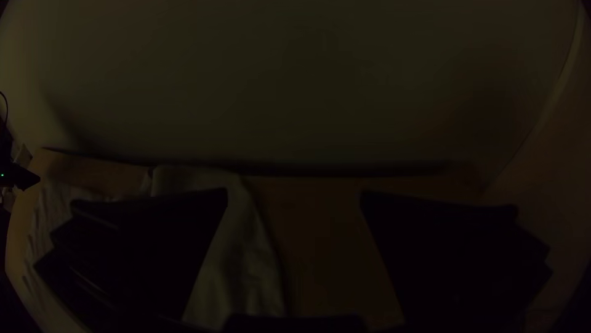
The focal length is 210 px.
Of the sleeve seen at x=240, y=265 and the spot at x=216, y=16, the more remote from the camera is the sleeve seen at x=240, y=265.
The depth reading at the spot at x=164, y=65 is 190 millimetres.
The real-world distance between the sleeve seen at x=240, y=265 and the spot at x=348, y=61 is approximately 235 millimetres.
